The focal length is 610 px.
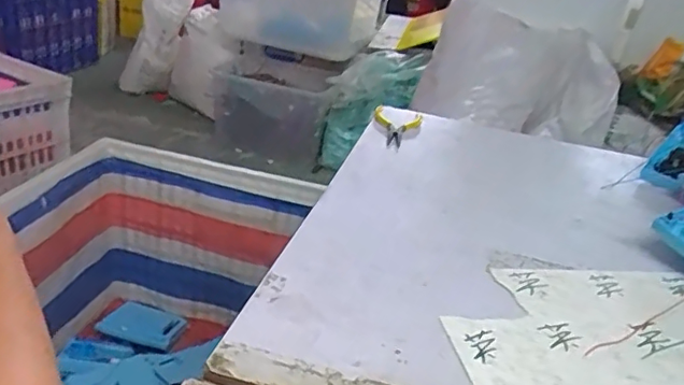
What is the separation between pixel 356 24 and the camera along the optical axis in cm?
262.5

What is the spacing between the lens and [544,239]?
0.557 meters

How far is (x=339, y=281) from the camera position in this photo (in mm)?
465

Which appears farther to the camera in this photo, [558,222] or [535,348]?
[558,222]

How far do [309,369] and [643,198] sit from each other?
1.655 feet

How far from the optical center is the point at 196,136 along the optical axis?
8.941ft

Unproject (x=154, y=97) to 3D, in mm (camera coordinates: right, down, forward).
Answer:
(-870, -441, 2827)

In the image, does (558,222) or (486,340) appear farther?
(558,222)

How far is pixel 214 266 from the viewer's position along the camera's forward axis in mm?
1323

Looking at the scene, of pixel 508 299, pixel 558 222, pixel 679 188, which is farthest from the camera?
pixel 679 188

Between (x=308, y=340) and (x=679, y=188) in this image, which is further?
(x=679, y=188)

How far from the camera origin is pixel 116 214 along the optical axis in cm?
132.0

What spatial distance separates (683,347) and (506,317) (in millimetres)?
128

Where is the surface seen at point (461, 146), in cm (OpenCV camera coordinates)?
(14.9, -5.7, 75.9)

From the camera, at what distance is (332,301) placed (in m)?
0.440

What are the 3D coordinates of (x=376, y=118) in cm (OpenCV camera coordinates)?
(4.8, -10.0, 83.0)

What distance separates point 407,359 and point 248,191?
894 mm

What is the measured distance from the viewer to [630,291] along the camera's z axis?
1.645ft

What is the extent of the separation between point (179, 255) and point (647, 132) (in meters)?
1.470

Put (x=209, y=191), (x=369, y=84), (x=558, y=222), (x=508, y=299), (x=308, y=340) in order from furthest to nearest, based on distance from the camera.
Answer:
1. (x=369, y=84)
2. (x=209, y=191)
3. (x=558, y=222)
4. (x=508, y=299)
5. (x=308, y=340)

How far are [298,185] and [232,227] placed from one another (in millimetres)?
179

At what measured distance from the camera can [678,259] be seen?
548 mm

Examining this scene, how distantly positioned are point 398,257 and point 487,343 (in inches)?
4.51
